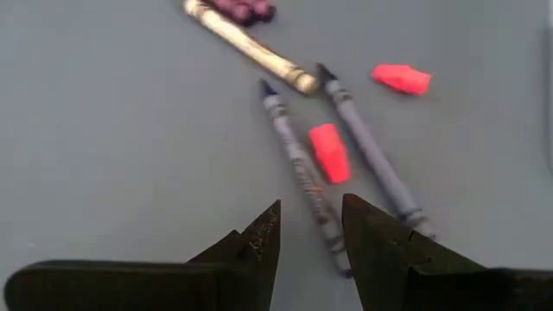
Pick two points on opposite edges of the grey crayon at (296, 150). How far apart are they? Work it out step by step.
True span ≈ 9.0 cm
Edges: (266, 82), (351, 274)
Span in pixels = sqrt((351 - 266)^2 + (274 - 82)^2) = 210 px
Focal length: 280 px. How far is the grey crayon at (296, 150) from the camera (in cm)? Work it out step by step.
Depth = focal length * true span / span in pixels = 280 * 9.0 / 210 = 12.0 cm
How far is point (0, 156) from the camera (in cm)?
11.7
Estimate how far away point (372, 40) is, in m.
0.148
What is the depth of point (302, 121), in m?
0.130
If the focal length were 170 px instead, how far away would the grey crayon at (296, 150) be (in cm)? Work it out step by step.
Depth = focal length * true span / span in pixels = 170 * 9.0 / 210 = 7.3 cm
